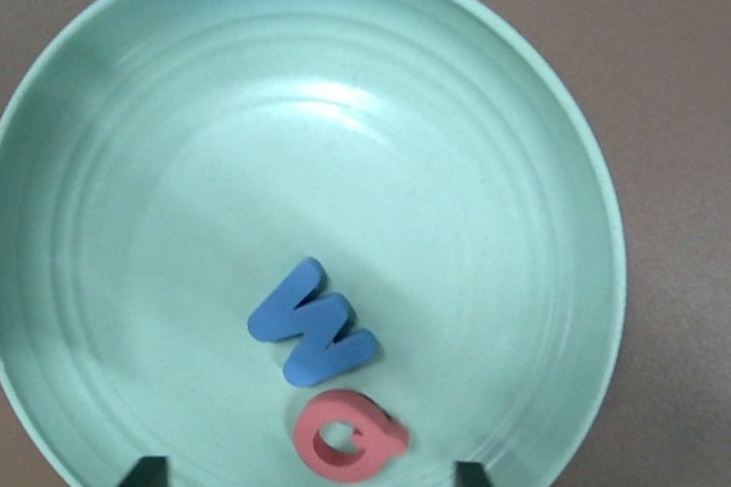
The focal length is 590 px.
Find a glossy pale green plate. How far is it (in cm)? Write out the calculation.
Pixel: (264, 105)
Endpoints: (26, 78), (576, 448)
Span in pixels = √((576 - 26)² + (448 - 78)²) = 663 px
True span ≈ 19.4 cm
Depth = focal length × true span / span in pixels = 590 × 19.4 / 663 = 17.3 cm
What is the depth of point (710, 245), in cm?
18.4
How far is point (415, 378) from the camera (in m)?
0.198
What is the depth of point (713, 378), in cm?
19.2
